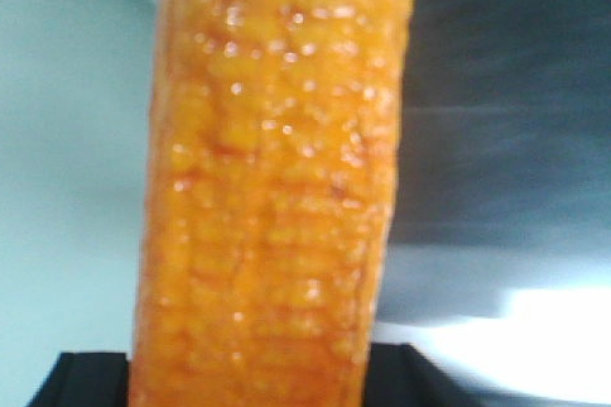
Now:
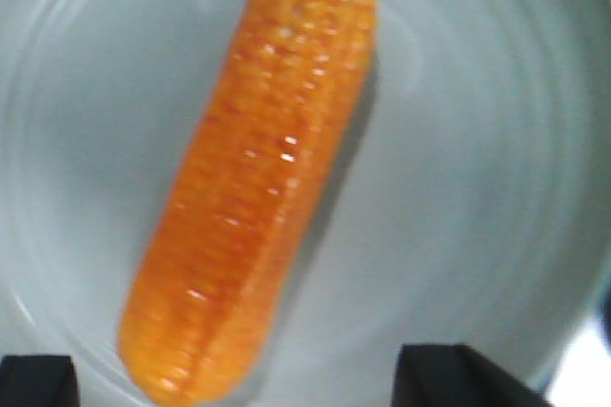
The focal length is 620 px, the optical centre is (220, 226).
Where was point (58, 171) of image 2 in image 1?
out of view
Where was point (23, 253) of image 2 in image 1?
out of view
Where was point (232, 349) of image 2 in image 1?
out of view
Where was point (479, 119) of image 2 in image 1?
hidden
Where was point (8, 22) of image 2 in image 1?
out of view
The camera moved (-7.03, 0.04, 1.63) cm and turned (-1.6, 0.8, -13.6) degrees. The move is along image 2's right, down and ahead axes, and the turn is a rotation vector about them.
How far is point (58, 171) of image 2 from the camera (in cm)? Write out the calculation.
In image 1: out of view, so can't triangulate
Depth by eye ≈ 20.8 cm
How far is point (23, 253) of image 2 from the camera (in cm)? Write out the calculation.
In image 1: out of view, so can't triangulate
Depth by eye ≈ 21.0 cm
